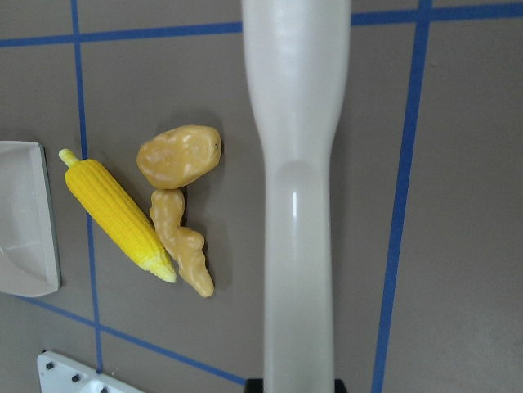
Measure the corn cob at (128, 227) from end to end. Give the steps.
Real size ≈ 21.5 cm
Endpoints: (61, 150), (174, 280)
Size in pixels = √((174 - 61)² + (280 - 150)²) = 172 px
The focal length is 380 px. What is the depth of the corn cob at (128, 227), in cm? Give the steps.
Distance from the camera = focal length · real size / size in pixels = 380 · 21.5 / 172 = 47.5 cm
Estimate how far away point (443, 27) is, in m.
0.29
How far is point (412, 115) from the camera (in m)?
0.31
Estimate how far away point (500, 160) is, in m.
0.29
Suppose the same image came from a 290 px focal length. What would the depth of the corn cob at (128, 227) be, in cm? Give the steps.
Distance from the camera = focal length · real size / size in pixels = 290 · 21.5 / 172 = 36.2 cm
